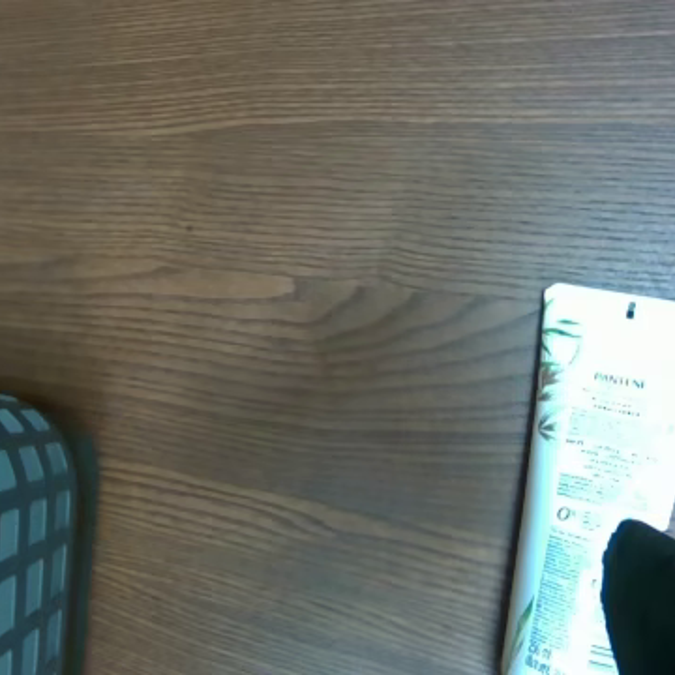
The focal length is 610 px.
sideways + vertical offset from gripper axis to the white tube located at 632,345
right: 0.167 m, then down: 0.055 m
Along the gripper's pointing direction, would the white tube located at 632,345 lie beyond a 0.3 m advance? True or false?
false
